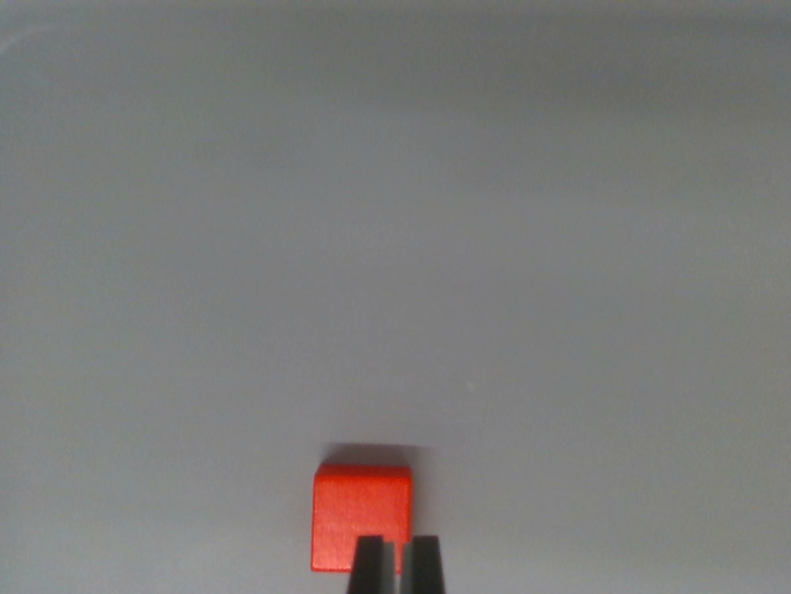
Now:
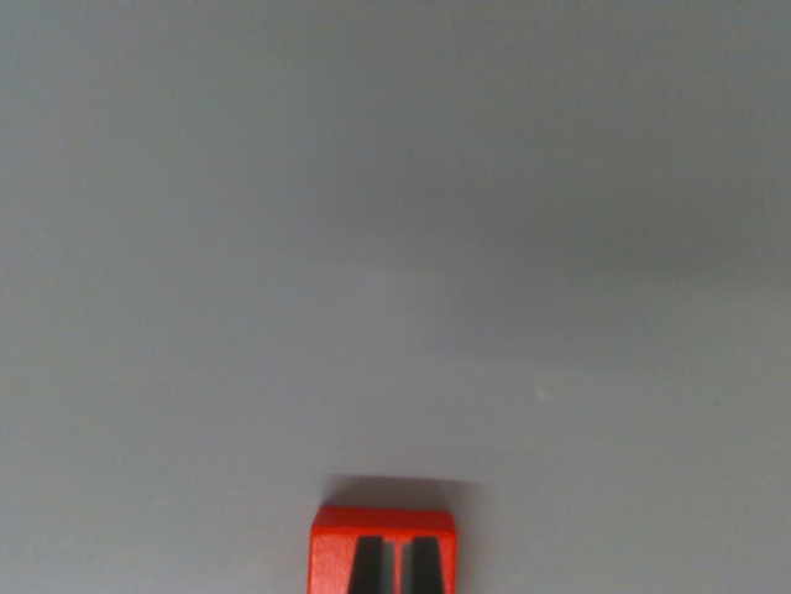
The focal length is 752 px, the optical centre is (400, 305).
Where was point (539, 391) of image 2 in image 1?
[470, 384]
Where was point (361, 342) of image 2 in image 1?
[347, 351]
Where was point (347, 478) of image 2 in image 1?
[339, 445]
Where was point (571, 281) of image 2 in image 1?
[491, 308]
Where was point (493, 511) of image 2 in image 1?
[439, 467]
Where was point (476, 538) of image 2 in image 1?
[427, 485]
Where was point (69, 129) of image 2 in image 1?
[145, 207]
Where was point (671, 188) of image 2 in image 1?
[559, 244]
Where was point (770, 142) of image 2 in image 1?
[626, 212]
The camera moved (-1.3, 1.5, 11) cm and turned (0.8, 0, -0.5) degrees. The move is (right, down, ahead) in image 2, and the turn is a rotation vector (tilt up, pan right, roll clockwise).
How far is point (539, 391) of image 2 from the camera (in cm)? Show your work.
Match in image 1: (470, 384)
Lens distortion: small
Without the rotation = (470, 384) rotated by (-0.8, 0, 0.5) degrees = (469, 395)
Disparity in x = 469 - 539 = -70 px
Pixels from centre = 469 - 400 = 69 px
Depth = (focal length * move right - pixels from centre * move ahead) / disparity = (752 * (-1.3) - 69 * 11) / (-70) = (-977.6 - 759) / (-70) = -1736.6 / (-70) = 24.8 cm
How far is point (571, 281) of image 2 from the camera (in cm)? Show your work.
Match in image 1: (491, 308)
Lens distortion: small
Without the rotation = (491, 308) rotated by (-0.8, 0, 0.5) degrees = (491, 319)
Disparity in x = 491 - 571 = -80 px
Pixels from centre = 491 - 400 = 91 px
Depth = (focal length * move right - pixels from centre * move ahead) / disparity = (752 * (-1.3) - 91 * 11) / (-80) = (-977.6 - 1001) / (-80) = -1978.6 / (-80) = 24.7 cm
